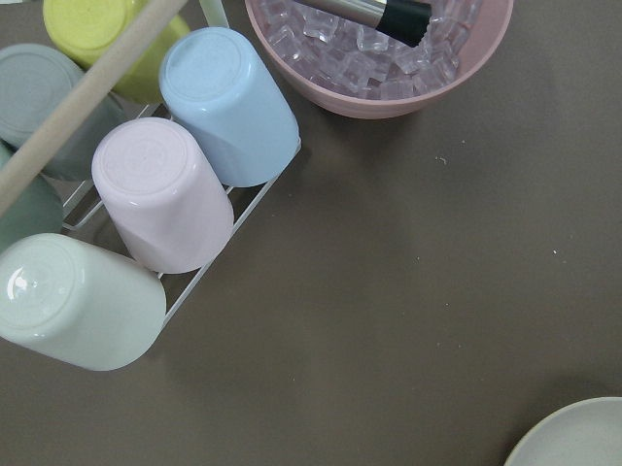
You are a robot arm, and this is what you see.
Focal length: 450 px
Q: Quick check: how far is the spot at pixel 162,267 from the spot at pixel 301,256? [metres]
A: Around 0.133 metres, point to point.
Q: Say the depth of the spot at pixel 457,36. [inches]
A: About 14.8 inches.
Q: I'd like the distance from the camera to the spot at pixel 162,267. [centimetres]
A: The spot at pixel 162,267 sits about 28.9 centimetres away.
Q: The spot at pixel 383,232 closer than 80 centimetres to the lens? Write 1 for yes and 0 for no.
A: 1
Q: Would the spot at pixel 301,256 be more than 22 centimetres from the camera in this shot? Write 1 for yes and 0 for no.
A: 1
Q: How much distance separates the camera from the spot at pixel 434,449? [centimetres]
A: That's 36.3 centimetres.
